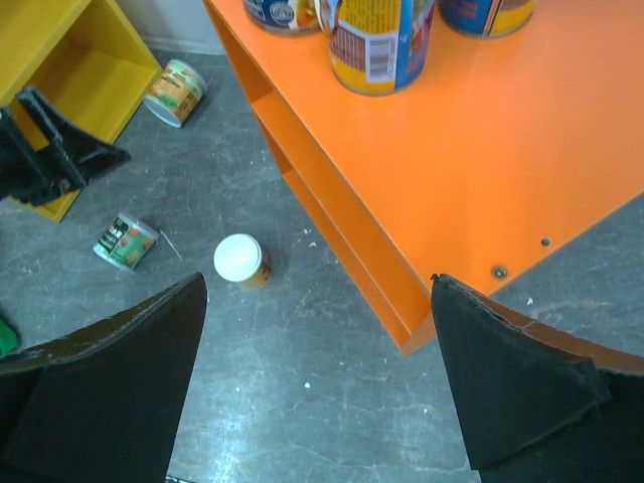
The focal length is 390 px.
Input: Relative to the pale-lidded can located at (378, 37), tell me if the slim can located at (475, 17) is right or left in the image.
Options: left | right
Output: right
Input: Does a 9 cm forward stroke of the gripper carry the fingertips past the pale-lidded can located at (378, 37)?
Options: No | Yes
Output: No
Input: Does a forward translation of 36 cm carry the gripper's fingertips past the point level with the slim can located at (475, 17)?
Options: Yes | No
Output: Yes
